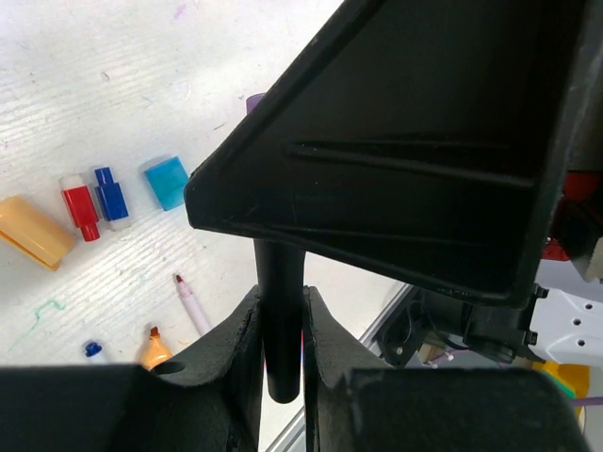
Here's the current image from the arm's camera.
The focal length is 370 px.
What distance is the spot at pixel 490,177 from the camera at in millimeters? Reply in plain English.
It's 63 mm away.
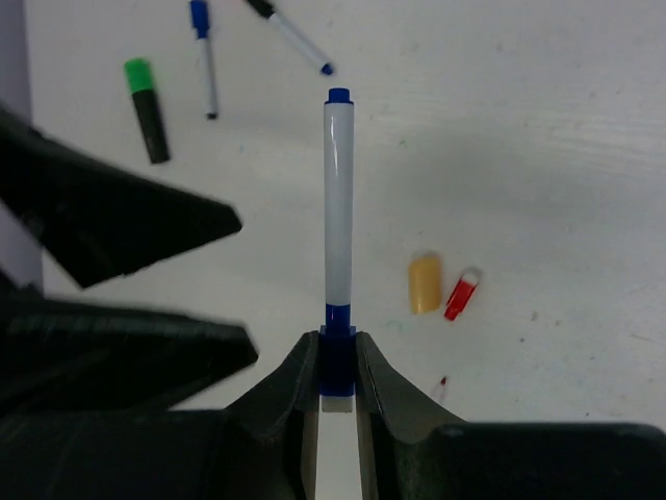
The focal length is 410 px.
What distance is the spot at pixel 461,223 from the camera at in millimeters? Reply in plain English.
It's 302 mm away.
